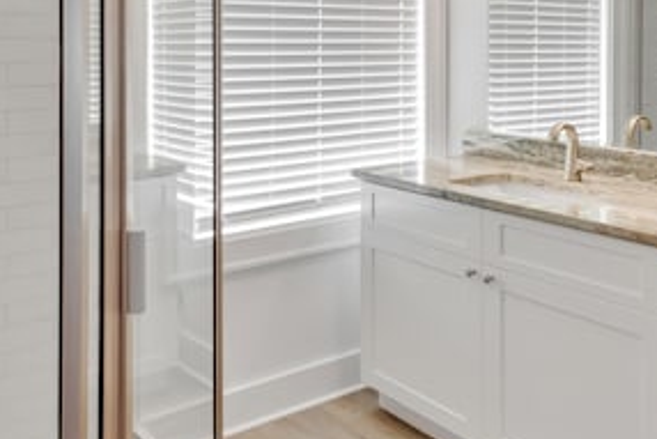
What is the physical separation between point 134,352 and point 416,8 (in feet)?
7.42

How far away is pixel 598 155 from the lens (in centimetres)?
281

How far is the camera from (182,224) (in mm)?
1719

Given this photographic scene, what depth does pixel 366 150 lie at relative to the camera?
3.12 m

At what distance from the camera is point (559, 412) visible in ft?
7.51

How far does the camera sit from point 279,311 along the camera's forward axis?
2923mm

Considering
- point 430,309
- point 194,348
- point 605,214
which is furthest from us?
point 430,309

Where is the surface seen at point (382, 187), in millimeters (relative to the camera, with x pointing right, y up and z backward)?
(185, 125, -2720)

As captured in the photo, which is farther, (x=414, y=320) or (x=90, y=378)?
(x=414, y=320)

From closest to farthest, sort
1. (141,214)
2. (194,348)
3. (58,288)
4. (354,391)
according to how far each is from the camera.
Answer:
(58,288) → (141,214) → (194,348) → (354,391)

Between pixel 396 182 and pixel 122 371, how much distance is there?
1.52 meters

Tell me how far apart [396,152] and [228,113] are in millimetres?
886

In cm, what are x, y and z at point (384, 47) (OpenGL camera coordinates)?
(23, 73, -309)

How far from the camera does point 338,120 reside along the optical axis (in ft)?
9.85

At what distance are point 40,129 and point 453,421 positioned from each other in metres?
1.68

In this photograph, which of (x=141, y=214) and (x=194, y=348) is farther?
(x=194, y=348)

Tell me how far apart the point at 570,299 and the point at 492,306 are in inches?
10.4

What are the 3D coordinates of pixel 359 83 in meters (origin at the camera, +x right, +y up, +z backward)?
(0.12, 0.56, -3.03)

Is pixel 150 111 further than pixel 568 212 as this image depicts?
No

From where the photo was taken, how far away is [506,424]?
7.98 ft

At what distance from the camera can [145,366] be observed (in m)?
1.46

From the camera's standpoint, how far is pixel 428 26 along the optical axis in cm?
320

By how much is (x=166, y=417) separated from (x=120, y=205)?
0.58 meters
